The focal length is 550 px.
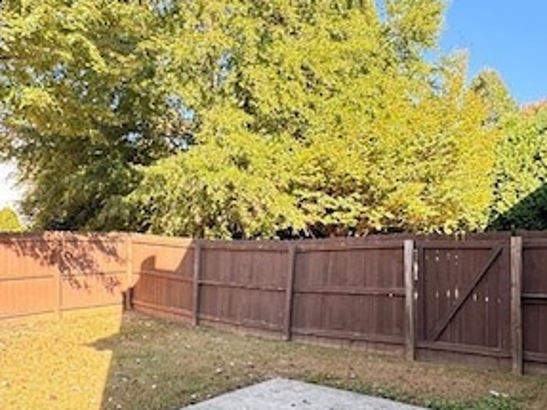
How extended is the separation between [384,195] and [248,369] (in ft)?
19.3

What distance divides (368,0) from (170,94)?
503cm

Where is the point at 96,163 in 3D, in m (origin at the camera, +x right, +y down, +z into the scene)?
(-4.17, -0.98, 12.40)

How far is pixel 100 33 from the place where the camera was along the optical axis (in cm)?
797

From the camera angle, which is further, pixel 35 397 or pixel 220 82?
pixel 220 82

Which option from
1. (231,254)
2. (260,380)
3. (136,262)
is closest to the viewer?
(260,380)

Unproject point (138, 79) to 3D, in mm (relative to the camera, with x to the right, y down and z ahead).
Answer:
(-2910, -2656, 11456)

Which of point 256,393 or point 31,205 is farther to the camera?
point 31,205

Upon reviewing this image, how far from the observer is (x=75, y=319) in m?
9.76

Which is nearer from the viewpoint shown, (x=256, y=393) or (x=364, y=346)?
(x=256, y=393)

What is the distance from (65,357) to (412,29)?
10277 millimetres

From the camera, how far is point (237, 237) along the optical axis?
12877 mm

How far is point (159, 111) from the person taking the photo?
1226cm

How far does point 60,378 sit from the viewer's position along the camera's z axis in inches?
226

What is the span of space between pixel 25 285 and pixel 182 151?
4.59 meters

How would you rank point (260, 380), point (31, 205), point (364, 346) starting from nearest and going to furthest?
point (260, 380)
point (364, 346)
point (31, 205)

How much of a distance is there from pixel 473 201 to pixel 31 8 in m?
9.07

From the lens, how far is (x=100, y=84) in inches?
354

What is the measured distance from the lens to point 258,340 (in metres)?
8.41

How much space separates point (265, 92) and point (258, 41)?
3.93 ft

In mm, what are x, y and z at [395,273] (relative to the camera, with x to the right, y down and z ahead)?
(1545, 912, 7472)

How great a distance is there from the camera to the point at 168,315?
10.4 metres

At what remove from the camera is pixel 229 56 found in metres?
11.9
